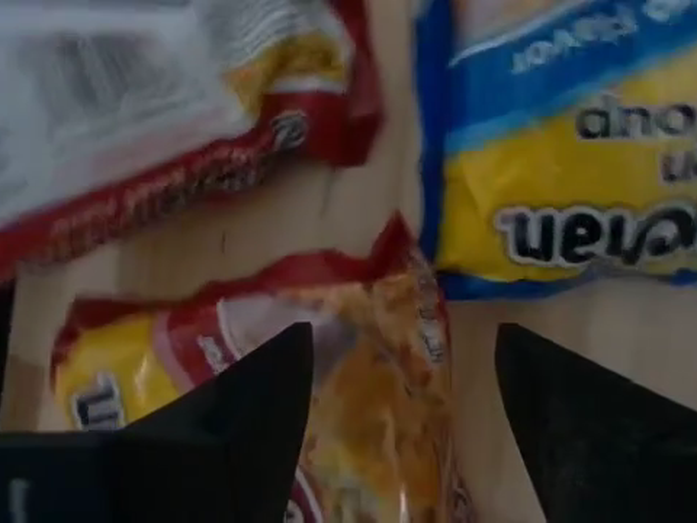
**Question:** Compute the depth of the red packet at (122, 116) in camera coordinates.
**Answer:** 4.2 inches

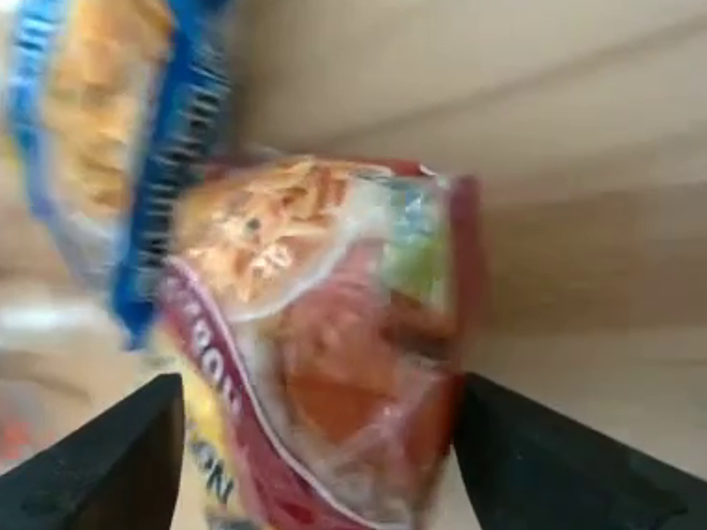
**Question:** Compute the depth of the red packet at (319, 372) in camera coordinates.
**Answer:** 4.0 inches

